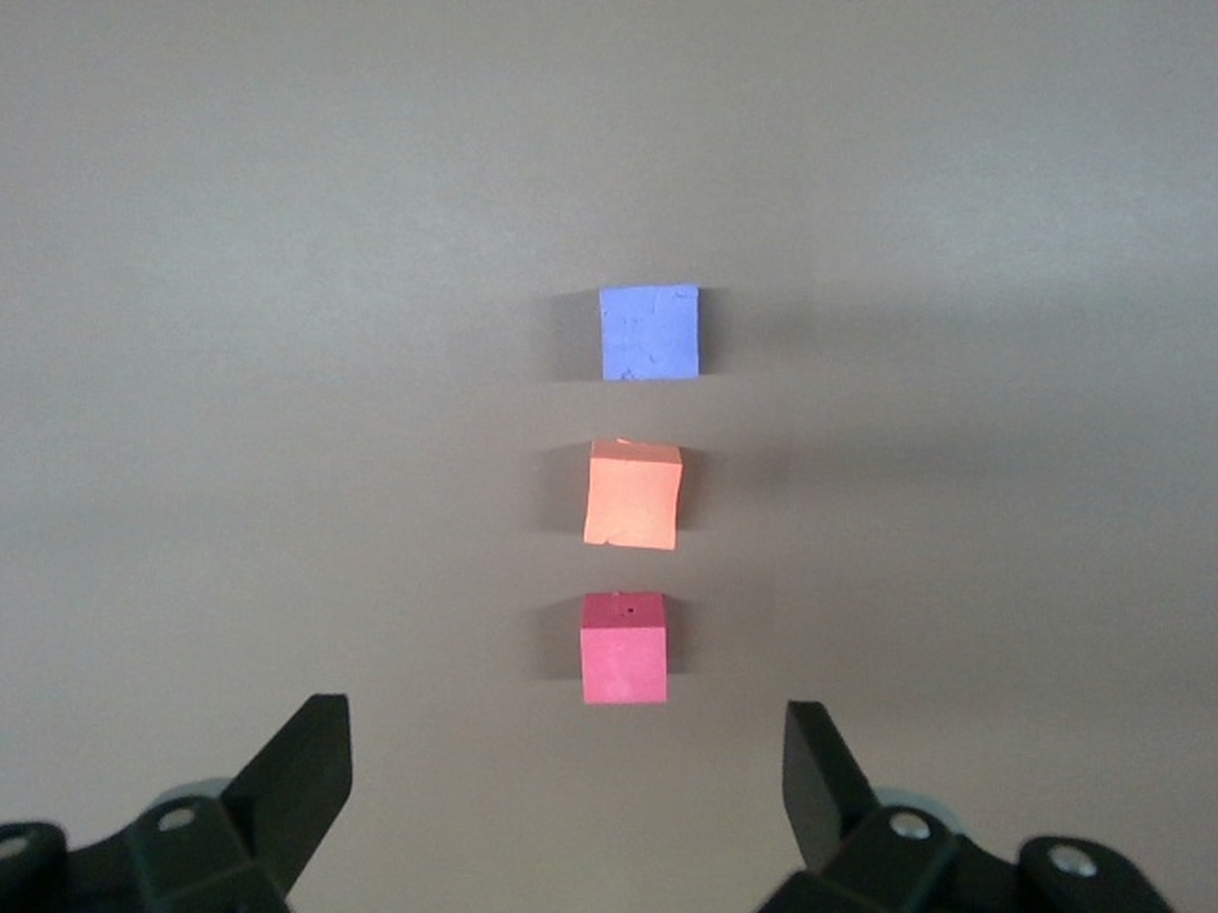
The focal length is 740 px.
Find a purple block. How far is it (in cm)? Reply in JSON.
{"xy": [649, 322], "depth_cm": 46.7}
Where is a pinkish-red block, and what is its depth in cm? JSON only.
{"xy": [623, 636], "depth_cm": 51.6}
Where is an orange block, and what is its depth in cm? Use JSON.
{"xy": [636, 476], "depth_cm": 49.2}
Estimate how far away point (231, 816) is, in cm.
11.5
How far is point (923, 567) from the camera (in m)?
0.565
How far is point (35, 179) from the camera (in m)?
0.504
